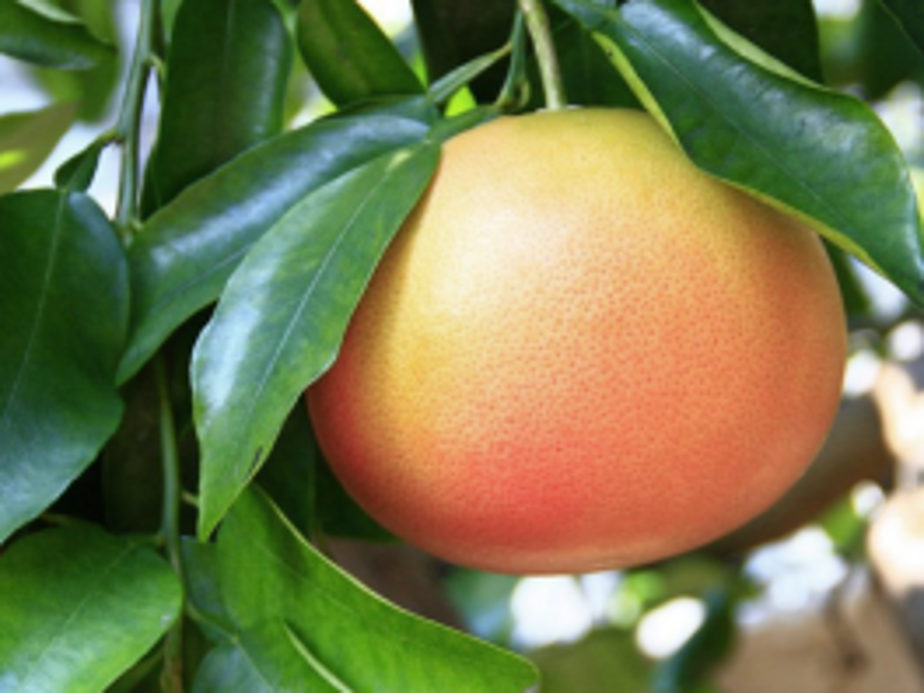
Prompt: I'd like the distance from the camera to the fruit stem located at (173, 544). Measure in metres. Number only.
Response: 0.687

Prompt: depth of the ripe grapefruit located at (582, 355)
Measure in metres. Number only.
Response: 0.649

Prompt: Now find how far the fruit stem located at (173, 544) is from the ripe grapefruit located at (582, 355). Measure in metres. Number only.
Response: 0.109

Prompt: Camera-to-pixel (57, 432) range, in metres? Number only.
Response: 0.669

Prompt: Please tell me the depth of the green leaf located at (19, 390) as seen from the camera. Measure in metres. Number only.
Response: 0.668

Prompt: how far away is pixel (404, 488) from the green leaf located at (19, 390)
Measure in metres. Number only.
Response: 0.089

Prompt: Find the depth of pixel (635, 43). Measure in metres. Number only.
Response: 0.673

